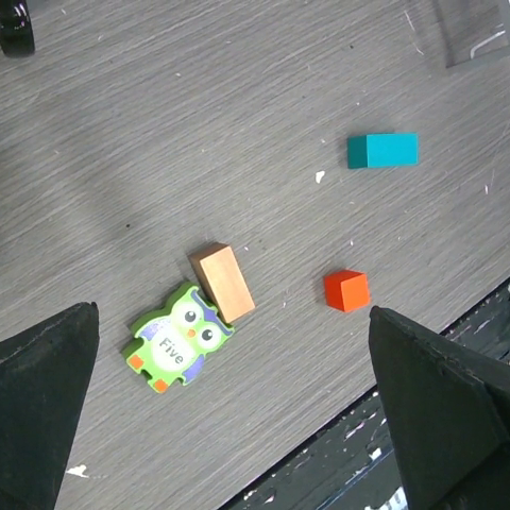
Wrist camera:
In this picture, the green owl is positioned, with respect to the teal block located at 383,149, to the left.
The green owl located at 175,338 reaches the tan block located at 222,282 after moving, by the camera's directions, 1.3in right, 1.5in up and 0.1in forward.
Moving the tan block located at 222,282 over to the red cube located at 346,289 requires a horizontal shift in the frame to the right.
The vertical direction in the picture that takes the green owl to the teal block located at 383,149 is up.
